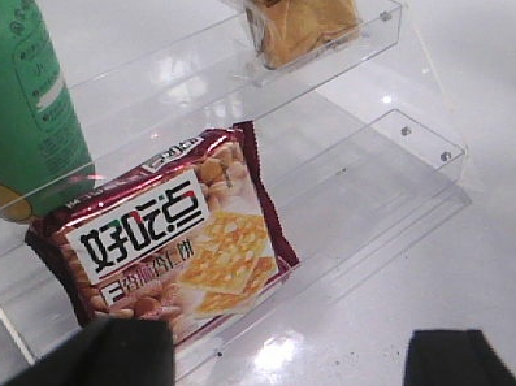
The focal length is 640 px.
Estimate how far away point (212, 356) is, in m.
0.42
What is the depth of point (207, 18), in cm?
73.2
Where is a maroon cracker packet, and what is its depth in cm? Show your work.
Position in the image: (180, 242)
Opposite edges: (70, 298), (269, 198)
Apparent size = sqrt((269 - 70)^2 + (298 - 198)^2) = 223 px
True size ≈ 13.7 cm
Depth = focal length * true size / apparent size = 640 * 13.7 / 223 = 39.3 cm
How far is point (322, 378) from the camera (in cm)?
41.1
